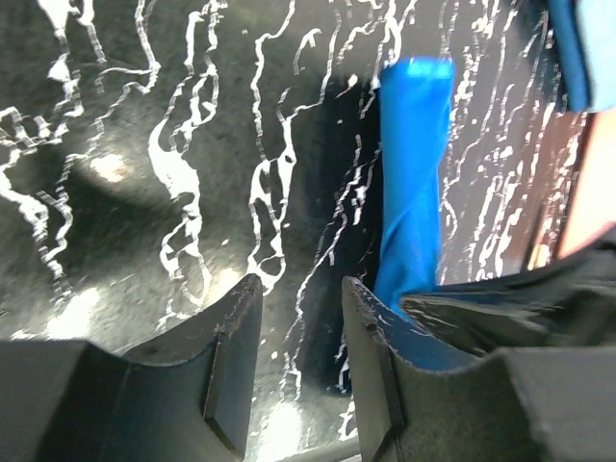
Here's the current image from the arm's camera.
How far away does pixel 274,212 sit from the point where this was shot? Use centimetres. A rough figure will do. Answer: 21 cm, roughly.
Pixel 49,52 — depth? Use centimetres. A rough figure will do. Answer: 13 cm from the camera.
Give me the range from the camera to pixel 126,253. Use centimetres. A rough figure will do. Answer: 16 cm, roughly.
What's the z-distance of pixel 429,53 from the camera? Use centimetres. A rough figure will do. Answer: Close to 27 cm.
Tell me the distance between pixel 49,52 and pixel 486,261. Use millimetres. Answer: Roughly 410 mm.
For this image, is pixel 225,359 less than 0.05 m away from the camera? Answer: nope
